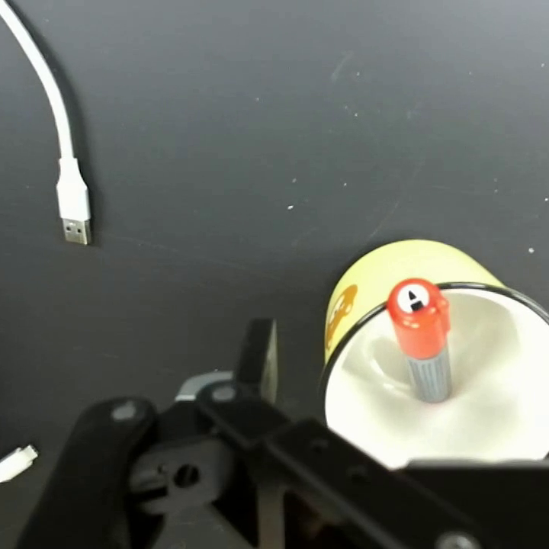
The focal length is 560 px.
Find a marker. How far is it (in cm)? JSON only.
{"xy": [418, 307], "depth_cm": 17.3}
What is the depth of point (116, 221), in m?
0.274
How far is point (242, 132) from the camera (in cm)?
26.2
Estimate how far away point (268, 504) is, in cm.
9.6
